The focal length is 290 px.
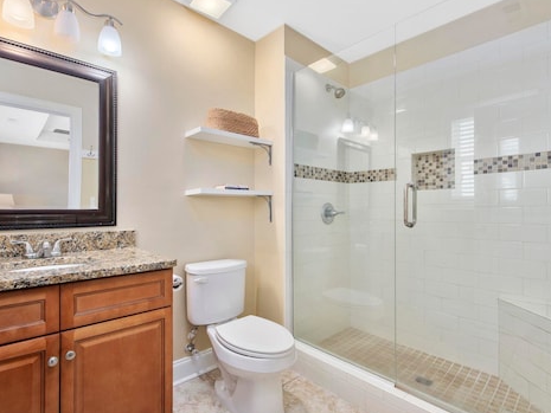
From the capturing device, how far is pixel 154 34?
5.80 feet

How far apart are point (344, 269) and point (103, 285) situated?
75.3 inches

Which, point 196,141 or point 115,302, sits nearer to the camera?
point 115,302

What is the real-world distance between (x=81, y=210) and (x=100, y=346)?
750 mm

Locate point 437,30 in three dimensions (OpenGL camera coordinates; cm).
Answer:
(115, 126, -220)

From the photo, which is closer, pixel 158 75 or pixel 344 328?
pixel 158 75

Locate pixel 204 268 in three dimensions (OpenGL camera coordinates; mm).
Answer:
(-447, -381, -1790)

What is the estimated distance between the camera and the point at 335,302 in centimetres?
243

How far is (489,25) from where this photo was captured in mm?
2021

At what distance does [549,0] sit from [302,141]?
1574 mm

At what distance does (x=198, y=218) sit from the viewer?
195 centimetres

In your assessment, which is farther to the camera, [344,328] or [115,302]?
[344,328]

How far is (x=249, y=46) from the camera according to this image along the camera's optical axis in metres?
2.30

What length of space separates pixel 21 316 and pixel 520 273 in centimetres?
254

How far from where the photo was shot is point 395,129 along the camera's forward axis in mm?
2424

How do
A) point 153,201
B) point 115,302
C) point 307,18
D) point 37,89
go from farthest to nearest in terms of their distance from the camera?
point 307,18
point 153,201
point 37,89
point 115,302

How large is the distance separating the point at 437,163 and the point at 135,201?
6.94 ft

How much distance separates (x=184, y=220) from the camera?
6.16ft

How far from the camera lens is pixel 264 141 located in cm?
210

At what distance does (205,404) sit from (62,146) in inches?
63.0

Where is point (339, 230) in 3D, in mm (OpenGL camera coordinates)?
(523, -199, -2513)

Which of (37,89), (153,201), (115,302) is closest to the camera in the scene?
(115,302)

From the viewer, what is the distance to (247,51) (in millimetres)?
2288
